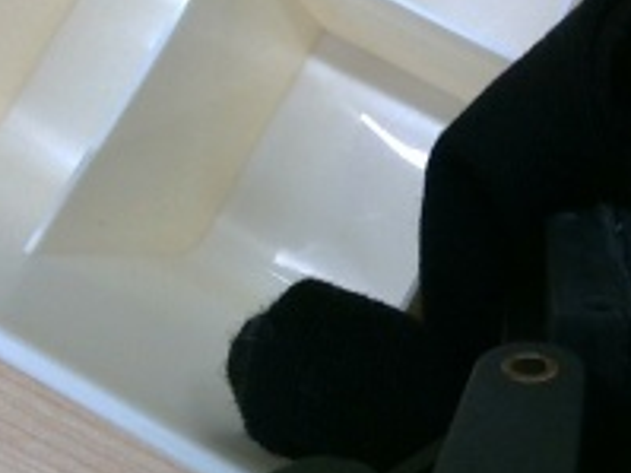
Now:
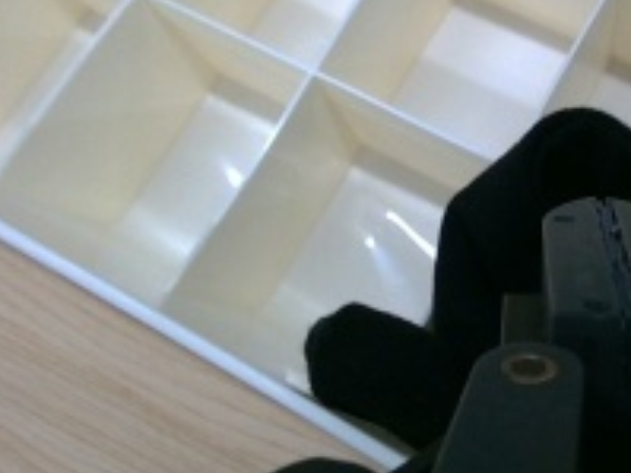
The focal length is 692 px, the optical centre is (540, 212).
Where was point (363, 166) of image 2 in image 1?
[323, 58]
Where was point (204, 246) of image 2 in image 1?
[77, 181]
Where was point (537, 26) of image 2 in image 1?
out of view
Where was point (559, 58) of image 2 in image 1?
out of view
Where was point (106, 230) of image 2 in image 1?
out of view
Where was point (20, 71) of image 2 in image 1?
out of view
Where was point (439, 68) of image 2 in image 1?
out of view
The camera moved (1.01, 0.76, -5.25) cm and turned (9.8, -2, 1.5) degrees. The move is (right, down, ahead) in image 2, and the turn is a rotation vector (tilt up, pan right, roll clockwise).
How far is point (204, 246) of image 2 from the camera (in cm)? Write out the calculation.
Match in image 1: (77, 181)
Lens distortion: small
With the camera's turn undone = (77, 181) rotated by (-9.8, 2, -1.5) degrees = (108, 311)
Parallax in x = 108 - 204 = -96 px
Pixels from centre = 108 - 540 = -432 px
Depth = (focal length * move right - pixels from centre * move ahead) / parallax = (692 * 1.01 - (-432) * (-5.25)) / (-96) = (698.92 - 2268) / (-96) = -1569.08 / (-96) = 16.3 cm
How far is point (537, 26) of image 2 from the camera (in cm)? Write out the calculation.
Match in image 1: out of view, so can't triangulate
Depth ~ 23.0 cm
